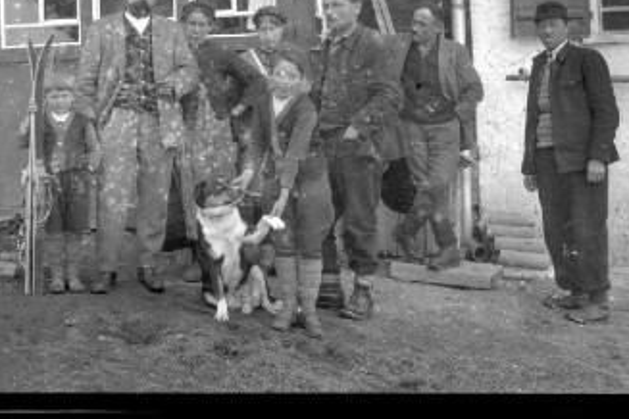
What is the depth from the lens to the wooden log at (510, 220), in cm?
520.7
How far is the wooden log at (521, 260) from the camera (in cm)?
515.6
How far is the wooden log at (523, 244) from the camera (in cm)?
516.8
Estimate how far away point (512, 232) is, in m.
5.160
